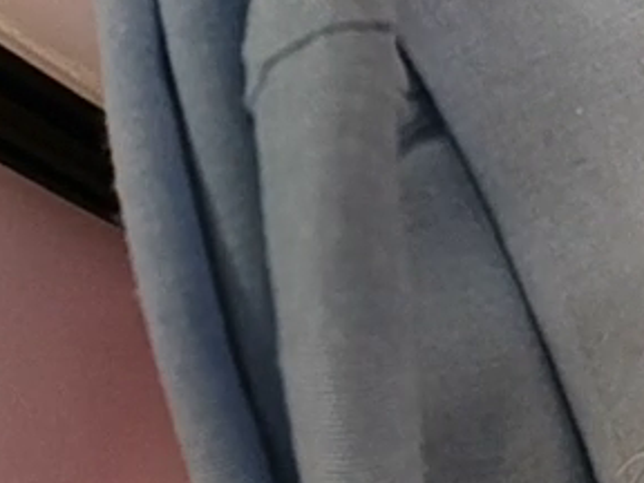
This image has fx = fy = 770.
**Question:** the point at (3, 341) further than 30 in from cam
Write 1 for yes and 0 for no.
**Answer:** 0

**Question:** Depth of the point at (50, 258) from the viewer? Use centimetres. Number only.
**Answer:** 30.5

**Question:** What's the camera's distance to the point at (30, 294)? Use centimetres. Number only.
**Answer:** 29.3

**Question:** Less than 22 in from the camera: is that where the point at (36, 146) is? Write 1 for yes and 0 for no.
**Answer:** 1

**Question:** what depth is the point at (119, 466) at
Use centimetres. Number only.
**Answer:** 30.5

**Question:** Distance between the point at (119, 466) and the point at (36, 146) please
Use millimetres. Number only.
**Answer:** 135

